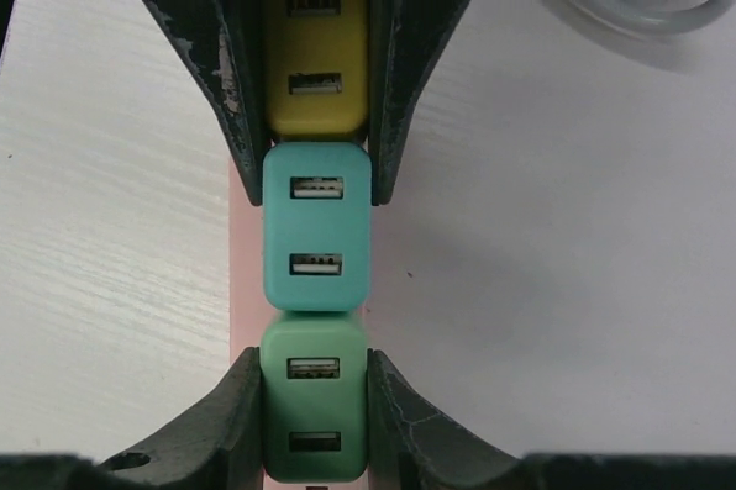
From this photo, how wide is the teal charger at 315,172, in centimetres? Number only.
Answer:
2.5
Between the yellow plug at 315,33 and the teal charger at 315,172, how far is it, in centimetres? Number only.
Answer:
3.2
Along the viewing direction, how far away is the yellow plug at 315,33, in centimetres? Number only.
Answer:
12.2
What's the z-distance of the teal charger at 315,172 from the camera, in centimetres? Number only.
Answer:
12.4
